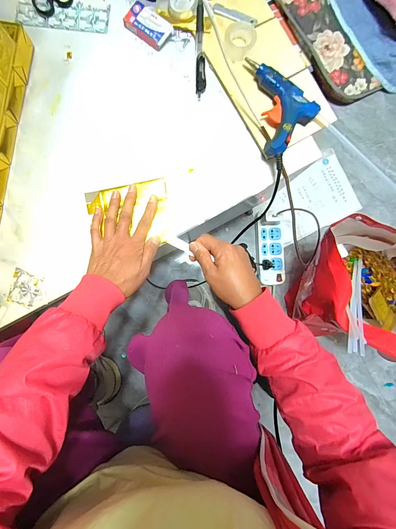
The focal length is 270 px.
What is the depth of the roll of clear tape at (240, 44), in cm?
40.2
